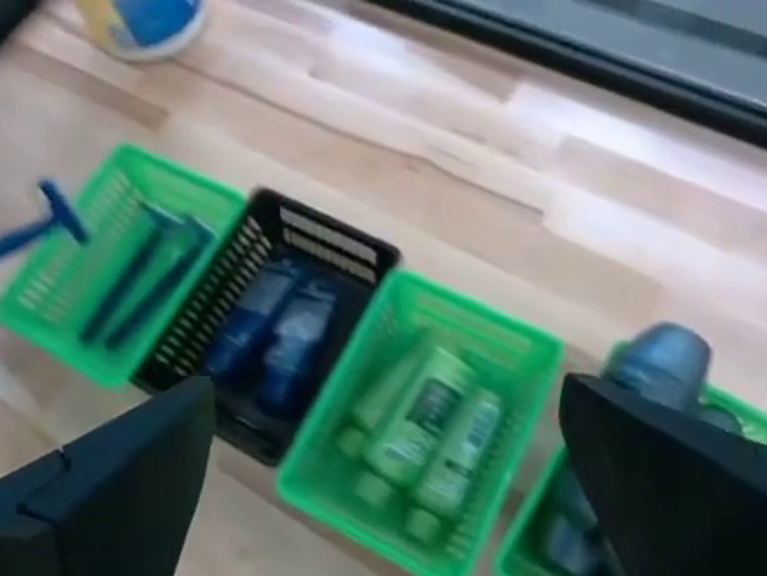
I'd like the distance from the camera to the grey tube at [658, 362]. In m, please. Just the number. 0.280
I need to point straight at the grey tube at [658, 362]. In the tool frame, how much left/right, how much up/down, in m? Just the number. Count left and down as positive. -0.144, 0.066
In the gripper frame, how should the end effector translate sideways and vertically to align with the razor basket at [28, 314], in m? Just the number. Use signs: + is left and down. 0.228, 0.081
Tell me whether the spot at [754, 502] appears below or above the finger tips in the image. below
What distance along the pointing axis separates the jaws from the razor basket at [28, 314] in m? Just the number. 0.262
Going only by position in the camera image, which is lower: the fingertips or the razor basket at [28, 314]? the fingertips
